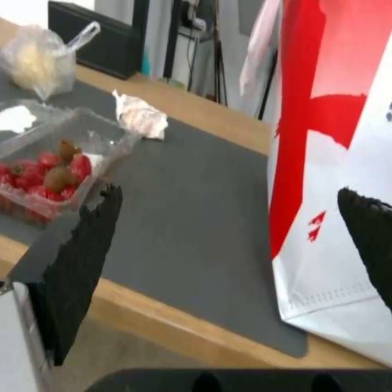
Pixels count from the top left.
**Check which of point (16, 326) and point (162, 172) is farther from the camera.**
Point (162, 172)

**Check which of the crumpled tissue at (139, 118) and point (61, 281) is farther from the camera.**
The crumpled tissue at (139, 118)

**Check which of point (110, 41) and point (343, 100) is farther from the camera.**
Point (110, 41)

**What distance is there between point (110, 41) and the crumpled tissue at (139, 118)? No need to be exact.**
34 cm

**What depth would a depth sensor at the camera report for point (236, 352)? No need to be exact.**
23 cm

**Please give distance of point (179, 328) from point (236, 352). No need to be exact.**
5 cm

